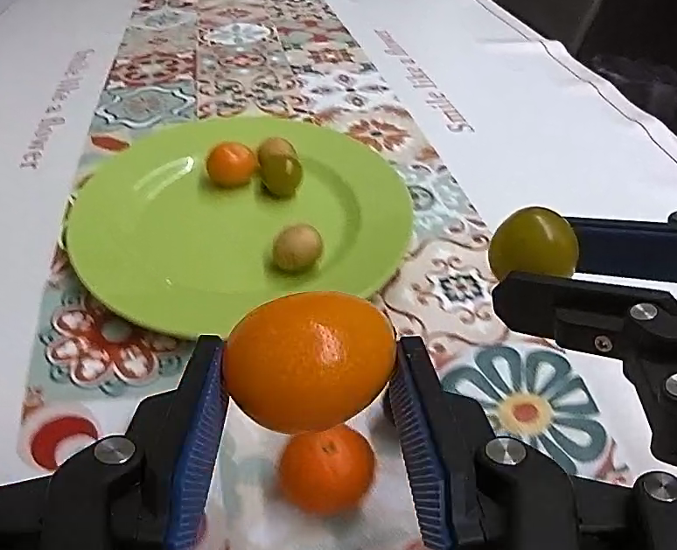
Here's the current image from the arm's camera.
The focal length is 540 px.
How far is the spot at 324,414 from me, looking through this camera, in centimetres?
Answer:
10.8 cm
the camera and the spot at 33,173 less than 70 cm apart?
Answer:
yes
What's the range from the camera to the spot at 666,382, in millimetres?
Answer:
94 mm
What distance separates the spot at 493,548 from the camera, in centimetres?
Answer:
7.0 cm
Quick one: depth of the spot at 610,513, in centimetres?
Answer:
7.1 cm
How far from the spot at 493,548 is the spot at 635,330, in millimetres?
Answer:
67 mm
